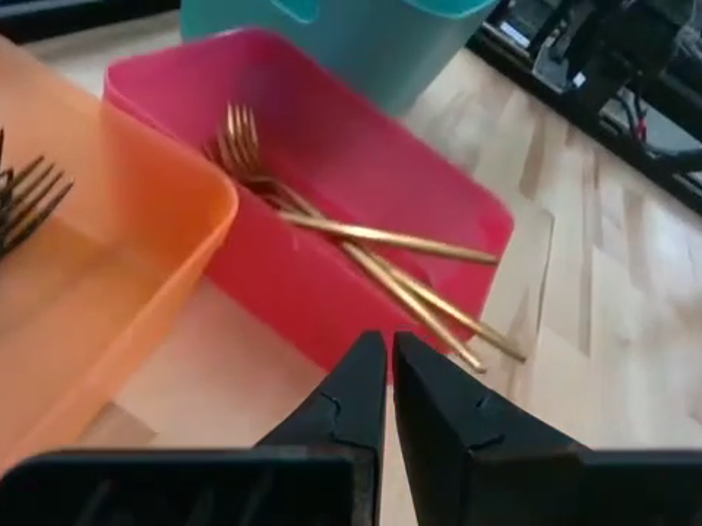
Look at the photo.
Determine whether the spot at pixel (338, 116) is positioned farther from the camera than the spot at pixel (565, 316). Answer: no
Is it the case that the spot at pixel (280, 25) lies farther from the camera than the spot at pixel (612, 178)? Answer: no
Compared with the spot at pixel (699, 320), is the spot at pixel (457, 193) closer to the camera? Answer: yes
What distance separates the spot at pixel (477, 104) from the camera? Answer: Close to 21.1 inches.
